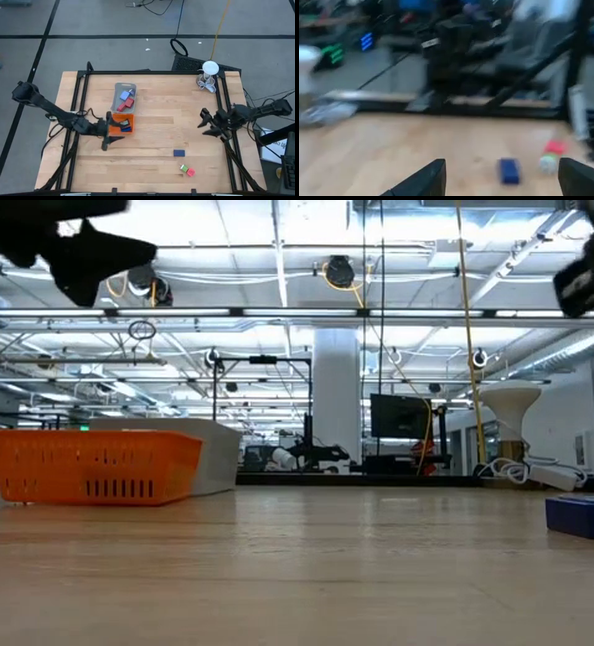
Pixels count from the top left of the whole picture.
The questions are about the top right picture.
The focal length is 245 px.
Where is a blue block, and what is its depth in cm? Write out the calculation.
Pixel: (509, 170)
Endpoints: (498, 171), (519, 171)
Apparent span = 519 - 498 = 21 px
True span: about 3.7 cm
Distance from the camera = focal length * true span / apparent span = 245 * 3.7 / 21 = 43.2 cm
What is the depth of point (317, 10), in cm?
418.5
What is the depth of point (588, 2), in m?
0.58
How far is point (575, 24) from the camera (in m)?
0.60
